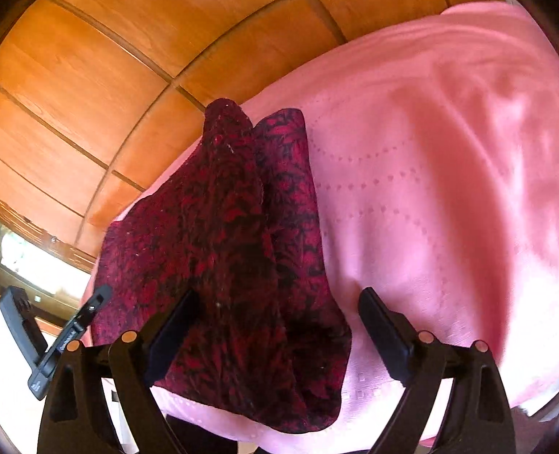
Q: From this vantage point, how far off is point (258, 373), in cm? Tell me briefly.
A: Estimated at 7.8 centimetres.
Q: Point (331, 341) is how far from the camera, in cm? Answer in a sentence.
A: It's roughly 10.1 centimetres from the lens.
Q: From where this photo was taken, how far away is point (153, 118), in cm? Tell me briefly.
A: Maybe 49.8 centimetres.
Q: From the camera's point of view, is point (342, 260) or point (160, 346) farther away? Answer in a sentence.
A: Point (342, 260) lies farther out.
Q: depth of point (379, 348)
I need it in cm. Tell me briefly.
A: Looks like 8.2 centimetres.
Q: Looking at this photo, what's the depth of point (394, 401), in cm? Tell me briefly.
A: About 7.1 centimetres from the camera.
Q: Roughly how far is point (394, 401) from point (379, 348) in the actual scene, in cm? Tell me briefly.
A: Around 3.2 centimetres, point to point.
